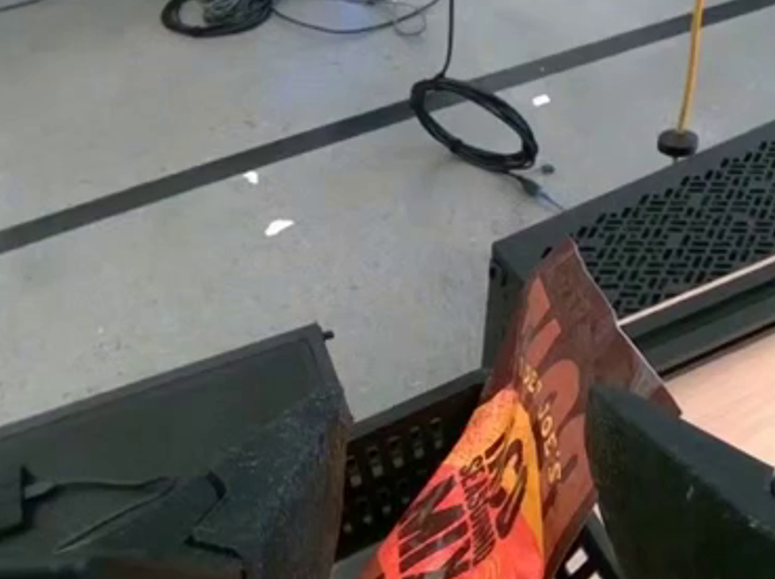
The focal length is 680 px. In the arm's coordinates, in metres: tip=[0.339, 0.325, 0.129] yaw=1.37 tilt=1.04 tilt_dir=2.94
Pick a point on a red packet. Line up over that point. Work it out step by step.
Red packet: pixel (500, 485)
Where the gripper would land: (443, 556)
Offset right in the image: about 0.014 m
Offset up in the image: about 0.013 m
Image right, in the arm's axes = (cos(yaw), sin(yaw)) = (cos(1.37), sin(1.37)) = (0.199, 0.980)
Image up, in the arm's axes = (-sin(yaw), cos(yaw)) = (-0.980, 0.199)
Move = offset right * image right + offset up * image up = 0.014 * (0.199, 0.980) + 0.013 * (-0.980, 0.199) = (-0.010, 0.016) m
Target = tip + move = (0.339, 0.325) + (-0.010, 0.016) = (0.329, 0.341) m
Length of the move = sqrt((-0.010)^2 + 0.016^2) = 0.019 m
Lined up to begin with (within 0.02 m)? 0.019 < 0.02, so yes
